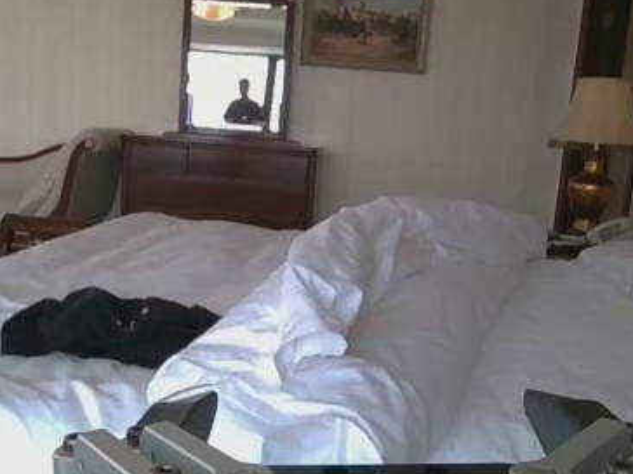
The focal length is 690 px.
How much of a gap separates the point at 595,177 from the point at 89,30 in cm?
315.5

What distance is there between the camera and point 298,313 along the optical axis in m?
0.837

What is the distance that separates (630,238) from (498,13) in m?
2.018

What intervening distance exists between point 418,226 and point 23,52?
3761 mm

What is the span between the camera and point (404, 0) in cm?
420.2

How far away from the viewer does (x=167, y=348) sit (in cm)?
111.3

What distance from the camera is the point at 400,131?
433.4 cm

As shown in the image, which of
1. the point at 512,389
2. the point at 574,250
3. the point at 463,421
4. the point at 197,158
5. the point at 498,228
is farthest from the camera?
the point at 197,158

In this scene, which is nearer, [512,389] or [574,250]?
[512,389]

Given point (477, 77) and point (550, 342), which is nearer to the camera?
point (550, 342)

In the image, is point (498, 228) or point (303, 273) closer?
point (303, 273)

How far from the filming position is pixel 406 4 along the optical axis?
13.789ft

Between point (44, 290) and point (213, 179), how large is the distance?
2.576 metres

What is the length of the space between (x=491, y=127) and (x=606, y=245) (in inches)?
80.44

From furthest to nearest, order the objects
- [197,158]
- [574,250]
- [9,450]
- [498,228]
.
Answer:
[197,158] > [574,250] > [498,228] > [9,450]

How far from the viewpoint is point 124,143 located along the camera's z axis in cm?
399.8

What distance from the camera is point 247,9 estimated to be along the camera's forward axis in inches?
166.95

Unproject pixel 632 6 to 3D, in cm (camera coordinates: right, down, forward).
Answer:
(156.8, -115.0, 336.8)

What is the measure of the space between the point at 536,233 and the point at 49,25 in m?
3.461

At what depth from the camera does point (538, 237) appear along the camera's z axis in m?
2.292

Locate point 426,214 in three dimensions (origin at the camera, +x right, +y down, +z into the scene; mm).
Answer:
(246, -50, 1524)

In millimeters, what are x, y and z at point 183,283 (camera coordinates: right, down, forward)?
(-302, 108, 1570)

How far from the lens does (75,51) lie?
14.370 feet
